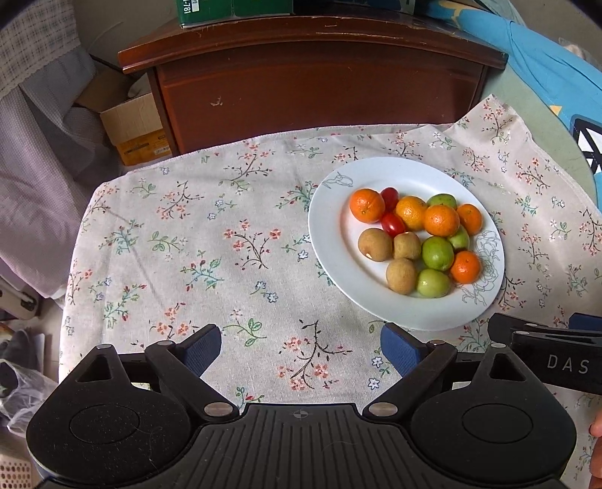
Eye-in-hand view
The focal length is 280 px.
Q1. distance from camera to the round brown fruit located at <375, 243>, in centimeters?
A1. about 22.2 centimeters

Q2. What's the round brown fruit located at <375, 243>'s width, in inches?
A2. about 1.2 inches

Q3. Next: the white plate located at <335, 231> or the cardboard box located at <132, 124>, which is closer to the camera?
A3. the white plate

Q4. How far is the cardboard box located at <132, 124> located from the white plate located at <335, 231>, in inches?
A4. about 15.2 inches

